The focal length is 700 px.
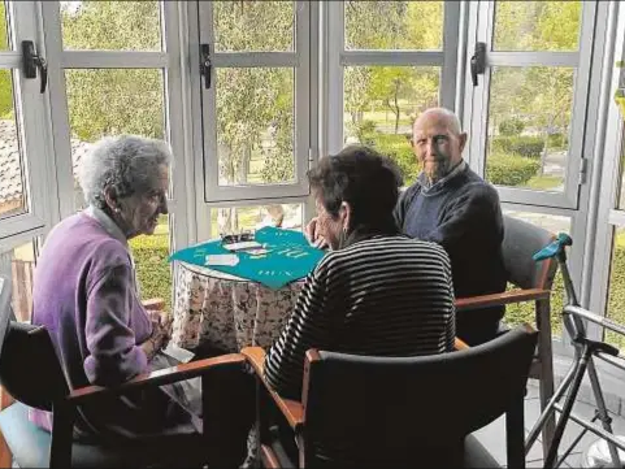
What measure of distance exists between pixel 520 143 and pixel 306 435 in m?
2.07

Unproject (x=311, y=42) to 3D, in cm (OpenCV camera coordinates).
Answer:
(-1, -86, 311)

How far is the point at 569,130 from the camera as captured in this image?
290 cm

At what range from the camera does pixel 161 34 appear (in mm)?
2925

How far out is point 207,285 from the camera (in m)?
2.21

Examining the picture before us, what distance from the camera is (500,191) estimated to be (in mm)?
3107

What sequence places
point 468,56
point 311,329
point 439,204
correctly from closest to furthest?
1. point 311,329
2. point 439,204
3. point 468,56

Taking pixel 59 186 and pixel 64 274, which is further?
pixel 59 186

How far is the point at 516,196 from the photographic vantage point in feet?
10.1

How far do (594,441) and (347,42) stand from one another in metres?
1.96

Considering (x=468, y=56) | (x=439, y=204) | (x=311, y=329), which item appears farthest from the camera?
(x=468, y=56)

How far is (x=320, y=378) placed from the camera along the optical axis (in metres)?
1.28

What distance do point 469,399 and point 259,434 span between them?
70 centimetres

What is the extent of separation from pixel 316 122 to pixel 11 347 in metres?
2.00

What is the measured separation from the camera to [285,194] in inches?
127

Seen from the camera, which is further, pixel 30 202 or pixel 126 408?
pixel 30 202

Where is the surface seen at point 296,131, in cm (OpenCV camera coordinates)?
(-7, -47, 318)

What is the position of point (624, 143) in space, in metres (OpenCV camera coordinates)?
(1.23, -0.36, 2.73)

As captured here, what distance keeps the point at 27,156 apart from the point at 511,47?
2019 millimetres

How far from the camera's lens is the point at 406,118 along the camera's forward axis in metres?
3.27

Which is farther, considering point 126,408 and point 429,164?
point 429,164

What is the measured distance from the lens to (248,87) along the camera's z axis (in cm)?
308

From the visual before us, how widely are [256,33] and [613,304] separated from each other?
6.25ft
